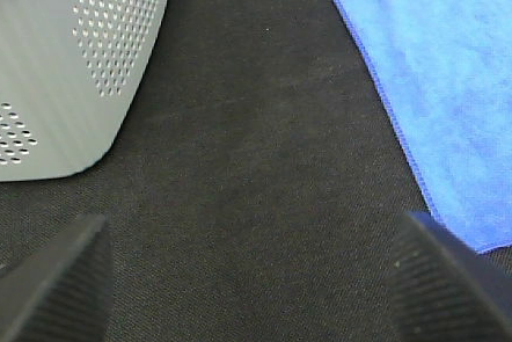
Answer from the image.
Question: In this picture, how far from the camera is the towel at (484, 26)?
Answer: 501 mm

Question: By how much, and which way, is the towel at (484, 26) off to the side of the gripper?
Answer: 210 mm to the right

